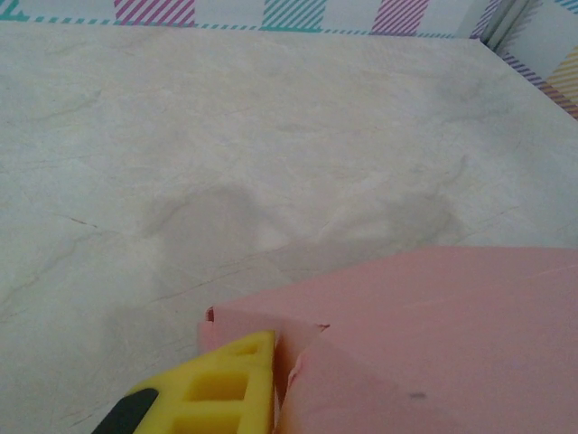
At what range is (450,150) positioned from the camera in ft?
1.181

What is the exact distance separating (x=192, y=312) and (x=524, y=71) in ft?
2.215

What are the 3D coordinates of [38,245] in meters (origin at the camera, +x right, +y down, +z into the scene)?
(-0.145, 0.016, 0.207)

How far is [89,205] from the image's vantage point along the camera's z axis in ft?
0.757

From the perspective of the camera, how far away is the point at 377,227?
0.273 m

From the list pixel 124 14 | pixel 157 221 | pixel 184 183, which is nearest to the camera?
pixel 157 221

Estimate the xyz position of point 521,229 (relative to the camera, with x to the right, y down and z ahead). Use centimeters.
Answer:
(20.9, 1.0, 30.8)

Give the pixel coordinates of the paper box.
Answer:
[433,334]

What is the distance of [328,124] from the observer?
34.2 cm

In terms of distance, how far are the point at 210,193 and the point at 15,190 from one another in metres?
0.124

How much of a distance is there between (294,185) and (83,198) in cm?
15.0

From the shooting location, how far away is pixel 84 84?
304 mm

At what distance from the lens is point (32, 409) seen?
15.9 centimetres

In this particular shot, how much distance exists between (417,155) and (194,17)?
30.6 cm

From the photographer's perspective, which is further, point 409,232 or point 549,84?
point 549,84

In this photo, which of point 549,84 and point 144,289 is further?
point 549,84

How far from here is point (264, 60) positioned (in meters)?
0.391

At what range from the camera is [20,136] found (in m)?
0.254
